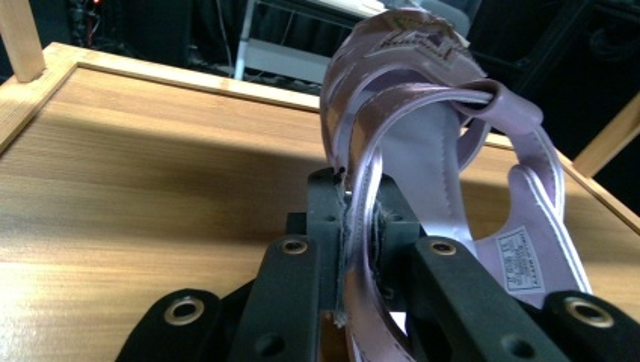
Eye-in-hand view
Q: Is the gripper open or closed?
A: Closed on a strap
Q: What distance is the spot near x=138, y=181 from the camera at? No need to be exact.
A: Roughly 15 centimetres from the viewpoint.
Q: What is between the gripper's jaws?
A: A strap of the shiny pinkish sandal is between the gripper's jaws.
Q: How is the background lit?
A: Mostly dark
